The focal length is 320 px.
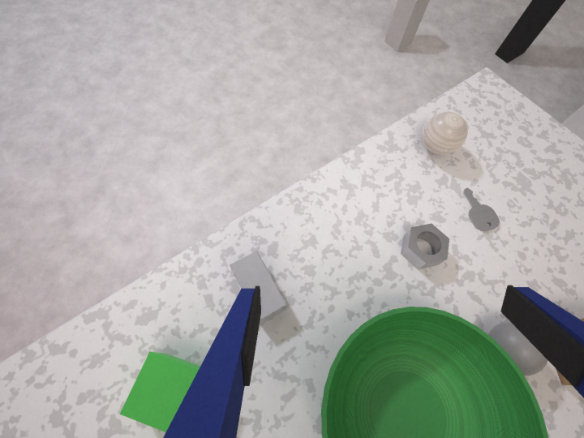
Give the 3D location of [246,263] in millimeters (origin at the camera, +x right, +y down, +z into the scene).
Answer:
(-35, 34, 245)

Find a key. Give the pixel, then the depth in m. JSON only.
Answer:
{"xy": [481, 213], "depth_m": 0.291}

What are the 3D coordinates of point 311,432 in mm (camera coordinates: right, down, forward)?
(13, 145, 217)

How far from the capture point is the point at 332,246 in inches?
10.79

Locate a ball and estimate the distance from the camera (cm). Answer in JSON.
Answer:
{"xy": [518, 348], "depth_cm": 21.4}

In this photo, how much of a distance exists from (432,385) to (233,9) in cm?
171.9

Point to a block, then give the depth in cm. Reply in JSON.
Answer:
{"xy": [259, 276], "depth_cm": 24.1}

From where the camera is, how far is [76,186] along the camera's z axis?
3.502 feet

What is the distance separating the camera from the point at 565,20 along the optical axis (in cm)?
158.6

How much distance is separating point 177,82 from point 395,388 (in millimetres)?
1361

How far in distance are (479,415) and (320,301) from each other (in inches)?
5.06

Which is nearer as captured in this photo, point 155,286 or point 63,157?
point 155,286

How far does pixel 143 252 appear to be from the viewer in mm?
982

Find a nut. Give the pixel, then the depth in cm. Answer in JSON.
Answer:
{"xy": [433, 241], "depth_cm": 27.2}

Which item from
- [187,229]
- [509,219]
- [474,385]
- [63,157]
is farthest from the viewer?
[63,157]

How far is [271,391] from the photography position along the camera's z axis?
22.6 cm

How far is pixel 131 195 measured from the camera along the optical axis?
3.485 ft

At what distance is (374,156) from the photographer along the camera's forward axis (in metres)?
0.317

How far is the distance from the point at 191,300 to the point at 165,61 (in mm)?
1375

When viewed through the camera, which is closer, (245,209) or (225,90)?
(245,209)

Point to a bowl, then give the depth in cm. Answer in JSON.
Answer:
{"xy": [427, 382], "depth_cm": 22.9}

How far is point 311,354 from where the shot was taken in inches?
9.35
